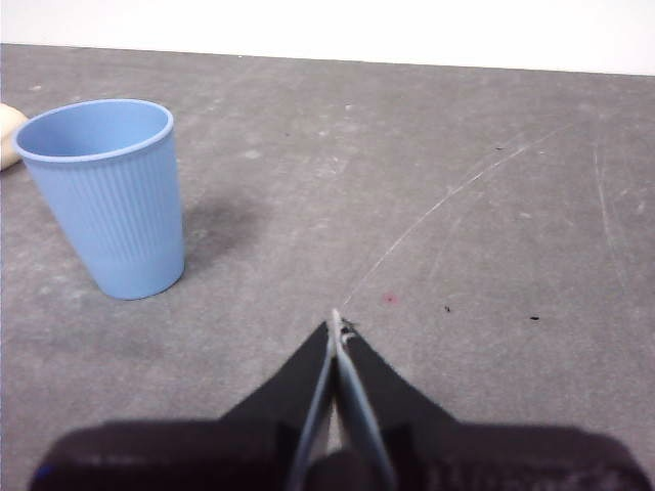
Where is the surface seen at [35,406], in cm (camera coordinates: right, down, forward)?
(-15.4, 8.4, 23.7)

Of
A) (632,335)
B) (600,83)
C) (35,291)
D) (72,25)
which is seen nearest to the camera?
(632,335)

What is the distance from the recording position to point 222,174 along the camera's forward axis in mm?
432

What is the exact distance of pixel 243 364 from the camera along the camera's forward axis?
10.22 inches

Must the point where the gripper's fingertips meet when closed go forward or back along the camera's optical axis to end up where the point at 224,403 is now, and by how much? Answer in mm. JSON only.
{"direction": "forward", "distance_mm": 107}

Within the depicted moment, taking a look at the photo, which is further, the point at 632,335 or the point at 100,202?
the point at 632,335

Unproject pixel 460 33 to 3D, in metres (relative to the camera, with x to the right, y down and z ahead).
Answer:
(0.176, -0.300, 0.658)

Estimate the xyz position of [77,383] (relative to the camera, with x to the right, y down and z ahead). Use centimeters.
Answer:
(-13.9, 7.5, 24.9)

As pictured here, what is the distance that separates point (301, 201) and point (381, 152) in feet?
0.385

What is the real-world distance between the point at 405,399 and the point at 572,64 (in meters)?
0.715

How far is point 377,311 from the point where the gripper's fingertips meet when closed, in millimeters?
162

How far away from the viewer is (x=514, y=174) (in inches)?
16.93

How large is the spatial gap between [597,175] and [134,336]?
0.409 m

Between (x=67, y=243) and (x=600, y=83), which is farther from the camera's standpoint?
(x=600, y=83)

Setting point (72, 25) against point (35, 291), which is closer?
point (35, 291)

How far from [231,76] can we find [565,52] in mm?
469

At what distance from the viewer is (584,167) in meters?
0.441

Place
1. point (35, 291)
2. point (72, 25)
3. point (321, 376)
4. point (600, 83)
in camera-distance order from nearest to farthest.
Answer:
point (321, 376)
point (35, 291)
point (600, 83)
point (72, 25)

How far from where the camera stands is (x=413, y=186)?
0.414m

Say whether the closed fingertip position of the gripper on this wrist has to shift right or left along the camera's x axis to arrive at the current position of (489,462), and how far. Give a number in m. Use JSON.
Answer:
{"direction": "right", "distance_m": 0.018}

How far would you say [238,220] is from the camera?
37.2 centimetres

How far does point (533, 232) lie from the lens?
35.8 centimetres

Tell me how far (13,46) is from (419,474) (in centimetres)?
96.6

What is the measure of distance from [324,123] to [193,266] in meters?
0.266

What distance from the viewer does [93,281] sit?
1.024 ft

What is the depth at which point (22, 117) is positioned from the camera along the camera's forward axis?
1.335ft

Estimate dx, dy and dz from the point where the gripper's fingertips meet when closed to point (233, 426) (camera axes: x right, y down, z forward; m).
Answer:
(-0.012, -0.004, -0.077)
